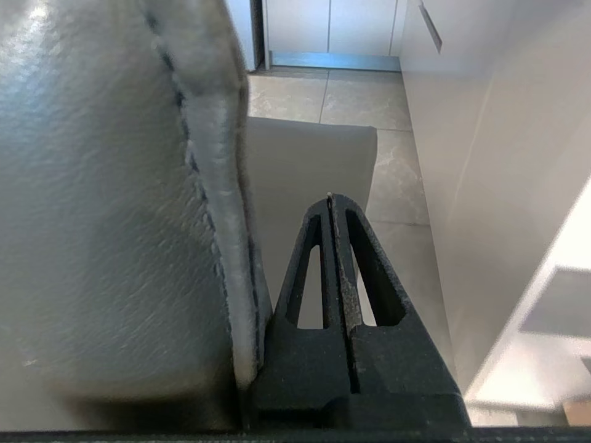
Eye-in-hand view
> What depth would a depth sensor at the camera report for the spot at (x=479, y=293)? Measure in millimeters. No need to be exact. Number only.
701
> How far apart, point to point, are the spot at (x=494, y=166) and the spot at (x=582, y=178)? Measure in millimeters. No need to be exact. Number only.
293
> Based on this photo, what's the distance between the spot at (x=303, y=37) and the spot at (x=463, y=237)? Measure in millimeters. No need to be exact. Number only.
1717
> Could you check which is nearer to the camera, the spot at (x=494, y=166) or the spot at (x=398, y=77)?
spot at (x=494, y=166)
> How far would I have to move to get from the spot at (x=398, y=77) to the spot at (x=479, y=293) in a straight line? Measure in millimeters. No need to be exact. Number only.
1702
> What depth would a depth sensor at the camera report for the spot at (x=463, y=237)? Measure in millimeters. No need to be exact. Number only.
854
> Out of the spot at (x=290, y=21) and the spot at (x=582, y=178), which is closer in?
spot at (x=582, y=178)
